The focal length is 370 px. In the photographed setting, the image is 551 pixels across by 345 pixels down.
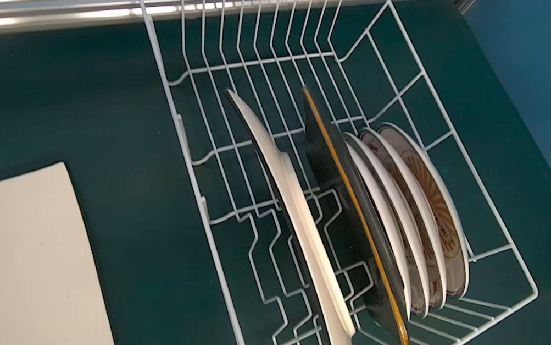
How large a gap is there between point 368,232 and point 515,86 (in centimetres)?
64.4

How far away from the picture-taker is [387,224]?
0.962 ft

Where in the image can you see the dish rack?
(267, 36)

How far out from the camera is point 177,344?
390 millimetres

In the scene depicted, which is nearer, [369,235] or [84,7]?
[369,235]

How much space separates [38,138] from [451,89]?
0.629m

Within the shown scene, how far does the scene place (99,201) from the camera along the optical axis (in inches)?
16.58

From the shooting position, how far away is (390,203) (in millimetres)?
307

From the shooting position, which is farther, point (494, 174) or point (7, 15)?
point (494, 174)

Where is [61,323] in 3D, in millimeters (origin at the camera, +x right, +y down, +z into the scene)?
(-204, 135, 365)

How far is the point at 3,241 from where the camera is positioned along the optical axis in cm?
38.0

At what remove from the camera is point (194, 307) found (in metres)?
0.406

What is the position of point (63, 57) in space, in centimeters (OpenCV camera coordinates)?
(-26.0, -13.1, 47.0)

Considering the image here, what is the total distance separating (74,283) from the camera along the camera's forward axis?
380 mm

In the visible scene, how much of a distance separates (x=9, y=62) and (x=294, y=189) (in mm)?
404

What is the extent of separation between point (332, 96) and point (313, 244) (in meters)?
0.355

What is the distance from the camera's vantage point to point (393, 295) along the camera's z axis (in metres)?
0.252

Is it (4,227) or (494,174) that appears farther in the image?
(494,174)
